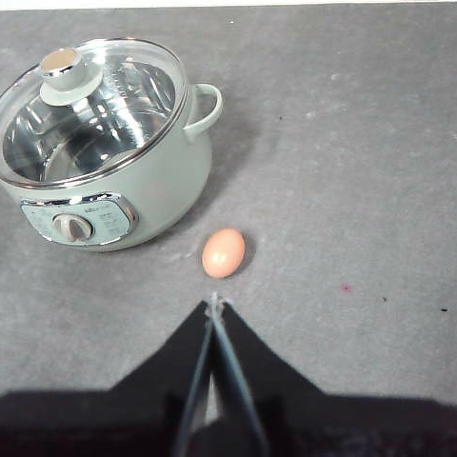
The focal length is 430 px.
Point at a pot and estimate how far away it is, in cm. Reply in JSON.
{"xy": [126, 181], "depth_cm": 42.2}
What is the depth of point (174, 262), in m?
0.498
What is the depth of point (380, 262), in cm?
44.4
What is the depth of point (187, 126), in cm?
45.2
